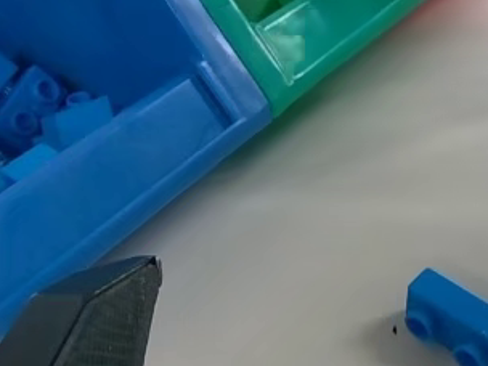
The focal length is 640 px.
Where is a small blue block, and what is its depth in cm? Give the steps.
Location: (447, 313)
Endpoints: (447, 347), (478, 297)
Apparent size = √((478 - 447)² + (347 - 297)²) = 59 px
Actual size ≈ 1.7 cm
Distance from the camera = focal length · actual size / apparent size = 640 · 1.7 / 59 = 18.4 cm
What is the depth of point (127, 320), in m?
0.09
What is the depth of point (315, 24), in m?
0.24
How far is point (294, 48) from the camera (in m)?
0.23
